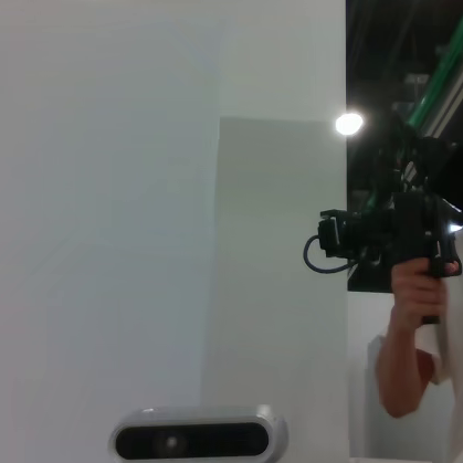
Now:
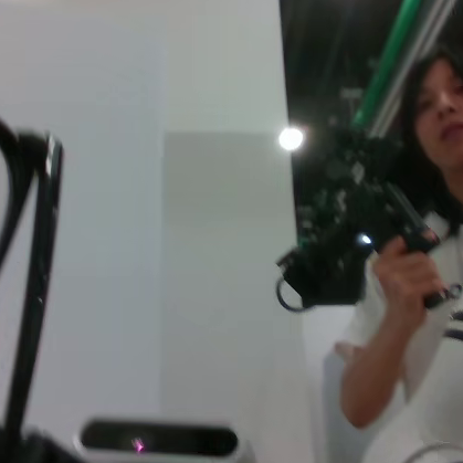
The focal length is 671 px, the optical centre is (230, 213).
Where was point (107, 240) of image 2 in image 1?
[160, 224]
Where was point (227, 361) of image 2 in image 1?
[269, 343]
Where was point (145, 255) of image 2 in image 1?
[194, 240]
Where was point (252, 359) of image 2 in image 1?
[294, 342]
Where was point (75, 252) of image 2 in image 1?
[130, 233]
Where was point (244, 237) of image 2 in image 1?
[294, 223]
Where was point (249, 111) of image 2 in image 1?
[307, 98]
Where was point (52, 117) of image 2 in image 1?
[116, 105]
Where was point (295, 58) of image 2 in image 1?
[360, 41]
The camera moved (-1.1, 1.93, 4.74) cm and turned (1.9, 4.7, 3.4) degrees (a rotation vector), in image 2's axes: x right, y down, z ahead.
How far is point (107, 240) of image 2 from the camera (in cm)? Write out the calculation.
Same point in image 1: (160, 224)
Lens distortion: small
Corrected for the turn = (160, 224) rotated by (-1.9, -4.7, -3.4) degrees = (105, 252)
Shift in y = 252 - 240 = 12 px
Pixels from centre = 252 - 213 = 39 px
Depth = (focal length · move down - pixels from centre · move ahead) / shift = (671 · 1.93 - 39 · 4.74) / 12 = (1295.03 - 184.86) / 12 = 1110.17 / 12 = 92.5 cm
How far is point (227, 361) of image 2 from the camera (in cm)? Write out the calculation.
Same point in image 1: (269, 343)
Lens distortion: small
Corrected for the turn = (269, 343) rotated by (-1.9, -4.7, -3.4) degrees = (222, 365)
Shift in x = 222 - 227 = -5 px, too small to triangulate
Depth by eye ≈ 190.8 cm
